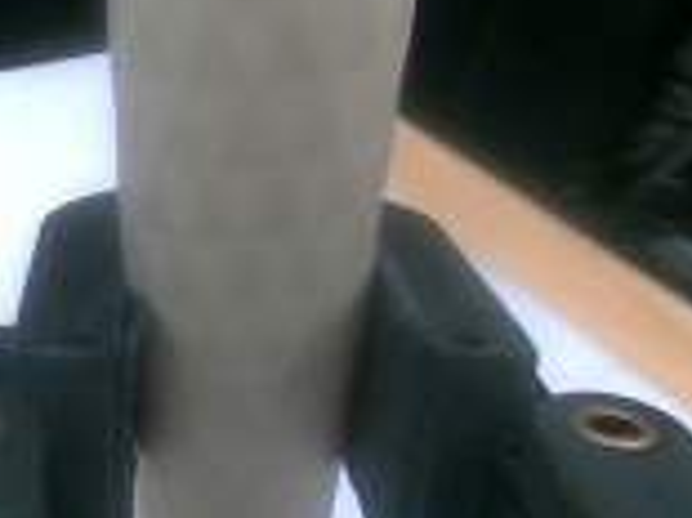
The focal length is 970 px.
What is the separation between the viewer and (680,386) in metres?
0.407

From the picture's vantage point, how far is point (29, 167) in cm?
37.5

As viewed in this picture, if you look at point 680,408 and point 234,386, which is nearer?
point 234,386

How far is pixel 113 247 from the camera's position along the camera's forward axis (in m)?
0.092

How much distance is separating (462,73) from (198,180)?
137.1 cm

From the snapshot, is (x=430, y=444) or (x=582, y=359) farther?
(x=582, y=359)

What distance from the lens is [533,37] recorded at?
4.531ft

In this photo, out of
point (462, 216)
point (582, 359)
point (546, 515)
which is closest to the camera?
point (546, 515)

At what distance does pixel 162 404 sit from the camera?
0.296 feet

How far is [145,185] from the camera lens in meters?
0.078

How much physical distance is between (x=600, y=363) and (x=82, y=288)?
0.315 meters

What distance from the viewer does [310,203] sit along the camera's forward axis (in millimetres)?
78

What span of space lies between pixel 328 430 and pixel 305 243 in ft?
0.081

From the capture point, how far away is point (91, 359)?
7.3 centimetres

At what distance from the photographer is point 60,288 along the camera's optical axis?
0.083 m

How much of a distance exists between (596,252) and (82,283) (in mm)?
420

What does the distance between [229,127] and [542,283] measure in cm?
37.9

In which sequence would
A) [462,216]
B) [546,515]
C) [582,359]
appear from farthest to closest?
1. [462,216]
2. [582,359]
3. [546,515]

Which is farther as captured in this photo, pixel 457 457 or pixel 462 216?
pixel 462 216

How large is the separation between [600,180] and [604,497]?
1796 mm

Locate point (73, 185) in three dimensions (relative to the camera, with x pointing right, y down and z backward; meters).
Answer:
(-0.108, -0.029, -0.372)

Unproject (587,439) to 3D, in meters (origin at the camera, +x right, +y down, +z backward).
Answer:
(0.017, 0.013, -0.074)

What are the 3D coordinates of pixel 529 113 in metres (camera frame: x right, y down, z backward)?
(0.252, -0.208, -1.463)
